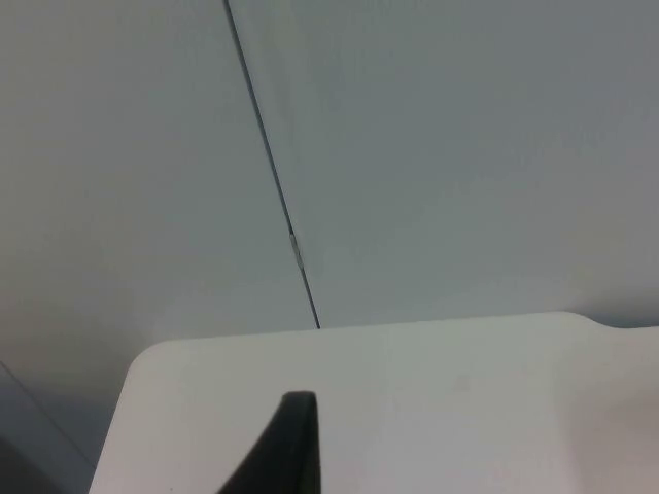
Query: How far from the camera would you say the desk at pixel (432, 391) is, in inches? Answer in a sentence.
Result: The scene depth at the desk at pixel (432, 391) is 24.8 inches.
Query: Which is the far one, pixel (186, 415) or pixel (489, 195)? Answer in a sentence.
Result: As for pixel (186, 415) and pixel (489, 195), the farther away is pixel (186, 415).
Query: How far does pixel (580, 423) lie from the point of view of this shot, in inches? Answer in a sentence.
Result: The camera sees pixel (580, 423) at a depth of 22.9 inches.
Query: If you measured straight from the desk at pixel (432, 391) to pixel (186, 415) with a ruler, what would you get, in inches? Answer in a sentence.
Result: Between the desk at pixel (432, 391) and pixel (186, 415), the distance is 10.0 inches.
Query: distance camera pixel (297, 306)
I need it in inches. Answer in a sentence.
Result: Pixel (297, 306) has a depth from the camera of 27.1 inches.
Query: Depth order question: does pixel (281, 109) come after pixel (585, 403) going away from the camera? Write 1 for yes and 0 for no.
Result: 0
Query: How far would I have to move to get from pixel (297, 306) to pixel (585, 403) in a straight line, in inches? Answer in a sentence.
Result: Going straight from pixel (297, 306) to pixel (585, 403) covers 11.9 inches.
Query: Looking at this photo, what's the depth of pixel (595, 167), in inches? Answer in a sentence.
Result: The z-distance from the camera to pixel (595, 167) is 21.5 inches.
